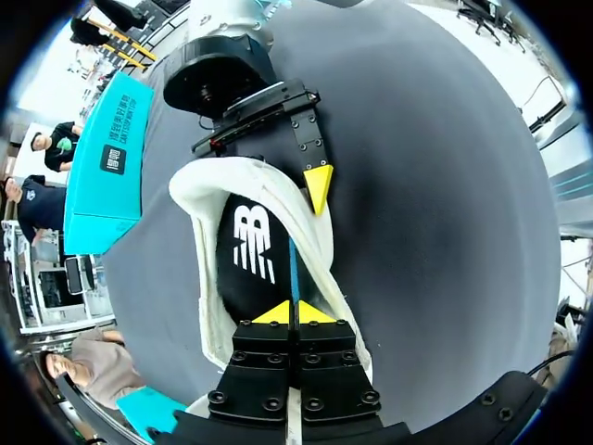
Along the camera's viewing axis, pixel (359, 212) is 17.0 cm out.
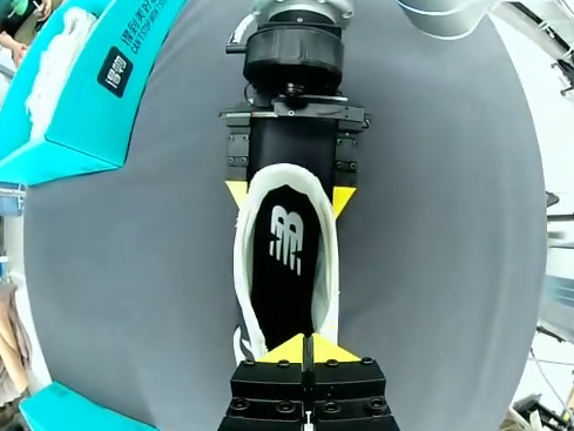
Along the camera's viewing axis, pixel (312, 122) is 20.7 cm out.
